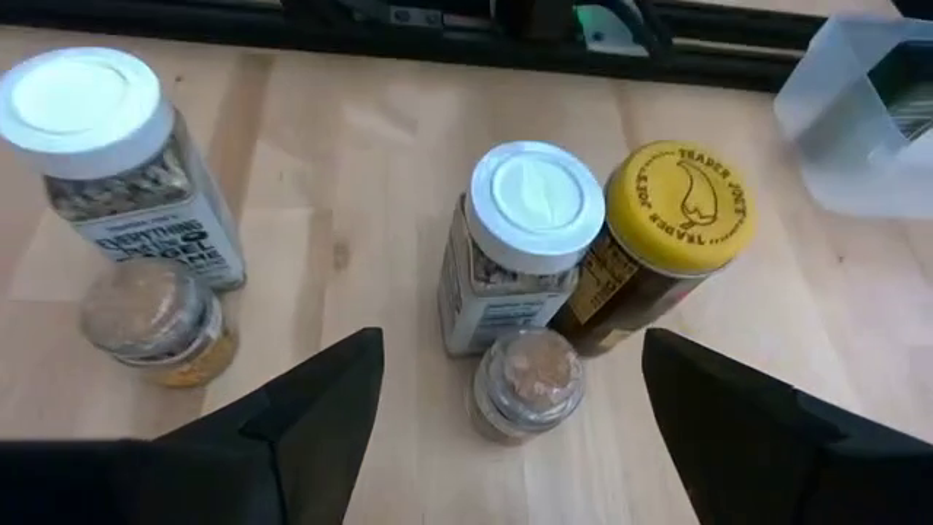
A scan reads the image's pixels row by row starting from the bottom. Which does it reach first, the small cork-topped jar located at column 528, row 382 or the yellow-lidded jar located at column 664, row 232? The small cork-topped jar.
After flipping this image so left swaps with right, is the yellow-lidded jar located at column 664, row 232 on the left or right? Left.
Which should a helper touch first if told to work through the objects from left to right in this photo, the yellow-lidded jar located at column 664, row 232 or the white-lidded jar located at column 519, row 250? The white-lidded jar.
